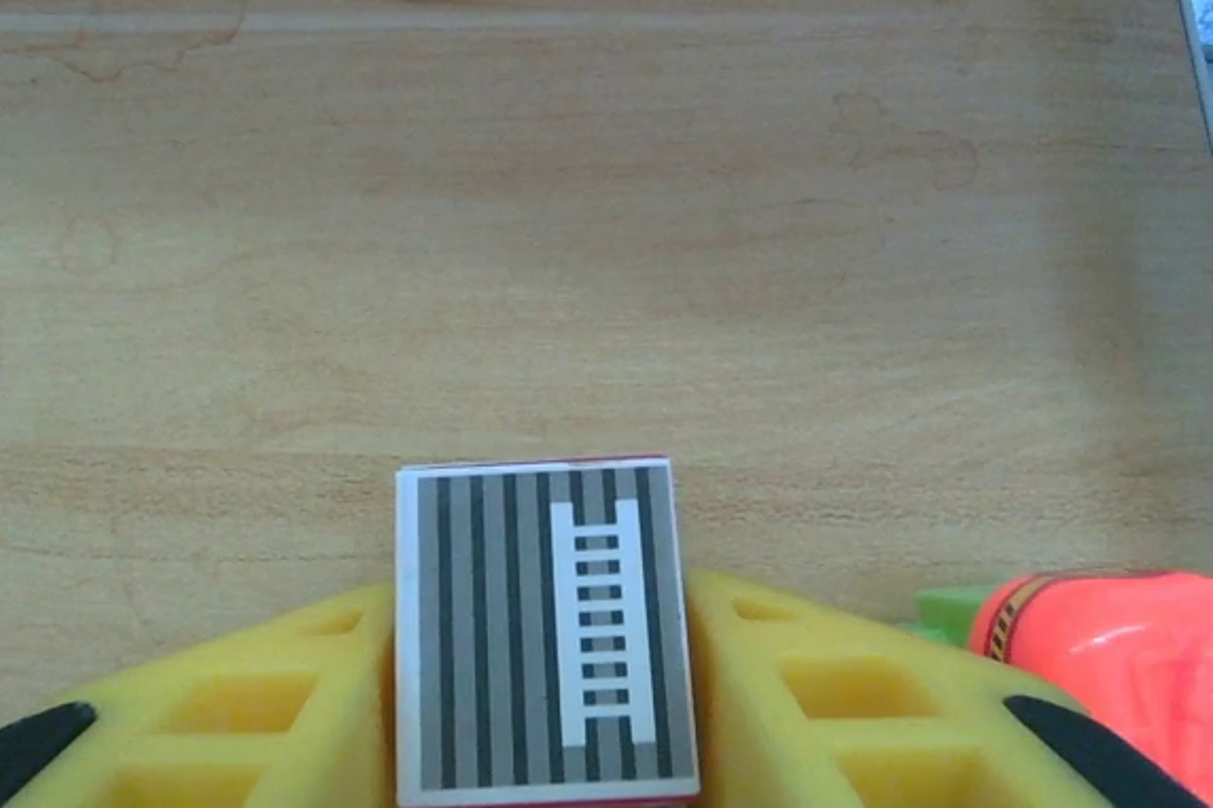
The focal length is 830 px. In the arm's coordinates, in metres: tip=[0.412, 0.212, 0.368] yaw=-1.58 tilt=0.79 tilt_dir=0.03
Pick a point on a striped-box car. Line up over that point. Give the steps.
Striped-box car: pixel (541, 601)
Spot straight below the gripper: (546, 613)
Error right in the image ≈ 0.000 m
Error up in the image ≈ 0.002 m
Image right, in the arm's axes = (cos(yaw), sin(yaw)) = (cos(-1.58), sin(-1.58)) = (-0.009, -1.000)
Image up, in the arm's axes = (-sin(yaw), cos(yaw)) = (1.000, -0.009)
Move = error right · image right + error up · image up = 0.000 · (-0.009, -1.000) + 0.002 · (1.000, -0.009) = (0.002, 0.000) m
New position = tip + move = (0.412, 0.212) + (0.002, 0.000) = (0.414, 0.212) m
Distance to move = √(0.002² + 0.000²) = 0.002 m
Lined up before moving (within 0.02 m)? 0.002 < 0.02, so yes
